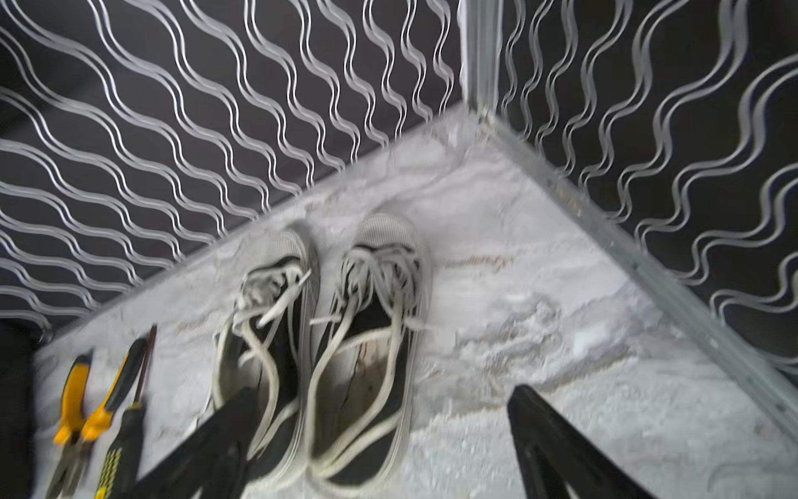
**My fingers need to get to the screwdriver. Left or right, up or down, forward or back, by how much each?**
0.278 m to the left, then 0.234 m down, then 0.099 m forward

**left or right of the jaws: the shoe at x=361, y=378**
left

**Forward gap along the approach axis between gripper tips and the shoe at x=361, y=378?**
0.117 m

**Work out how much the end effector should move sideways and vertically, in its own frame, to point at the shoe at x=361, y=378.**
0.025 m to the left, then 0.132 m down

